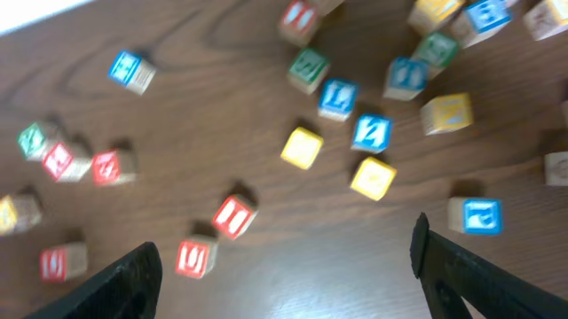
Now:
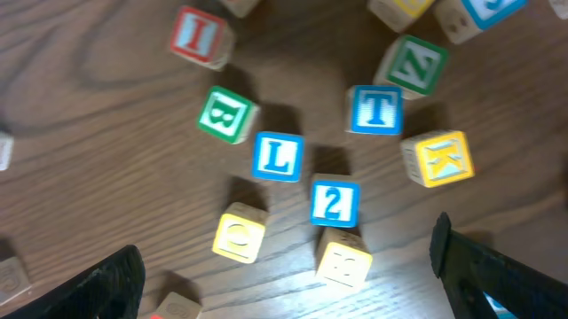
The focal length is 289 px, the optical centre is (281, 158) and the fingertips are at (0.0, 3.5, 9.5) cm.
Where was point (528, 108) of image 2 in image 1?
[517, 95]
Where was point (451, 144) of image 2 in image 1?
[458, 101]
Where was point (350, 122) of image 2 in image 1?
[388, 83]
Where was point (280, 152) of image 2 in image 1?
[340, 94]
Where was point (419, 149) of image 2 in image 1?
[434, 103]
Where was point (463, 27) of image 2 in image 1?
[468, 35]
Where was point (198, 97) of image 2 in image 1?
[286, 62]
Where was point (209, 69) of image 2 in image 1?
[296, 45]
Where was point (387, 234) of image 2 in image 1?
[405, 173]
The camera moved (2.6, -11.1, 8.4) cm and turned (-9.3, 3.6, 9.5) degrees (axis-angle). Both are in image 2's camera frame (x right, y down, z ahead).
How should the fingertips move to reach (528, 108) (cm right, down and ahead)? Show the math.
In image 1: (517, 95)
Lens distortion: small
Corrected for the turn = (517, 95) rotated by (9.3, -3.6, -9.5) degrees = (484, 10)
Disparity in y = 10 - 108 = -98 px
Pixels from centre = 10 - 158 = -148 px
Depth = (focal length * move down - pixels from centre * move ahead) / disparity = (289 * (-11.1) - (-148) * 8.4) / (-98) = (-3207.9 - (-1243.2)) / (-98) = -1964.7 / (-98) = 20.0 cm
Right of the camera ≈ 17.3 cm
Down from the camera ≈ -3.5 cm
From the fingertips = (right, down, depth) - fingertips = (17.3, -3.5, 20.0) - (0.0, 3.5, 9.5) = (17.3, -7.0, 10.5) cm
Is that point where the fingertips would close? no
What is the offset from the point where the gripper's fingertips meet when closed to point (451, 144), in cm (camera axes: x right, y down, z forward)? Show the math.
In image 1: (458, 101)
Lens distortion: small
Corrected for the turn = (458, 101) rotated by (9.3, -3.6, -9.5) degrees = (427, 25)
Disparity in y = 25 - 144 = -119 px
Pixels from centre = 25 - 158 = -133 px
Depth = (focal length * move down - pixels from centre * move ahead) / disparity = (289 * (-11.1) - (-133) * 8.4) / (-119) = (-3207.9 - (-1117.2)) / (-119) = -2090.7 / (-119) = 17.6 cm
Right of the camera ≈ 10.5 cm
Down from the camera ≈ -0.8 cm
From the fingertips = (right, down, depth) - fingertips = (10.5, -0.8, 17.6) - (0.0, 3.5, 9.5) = (10.5, -4.3, 8.1) cm
Is that point where the fingertips would close? no
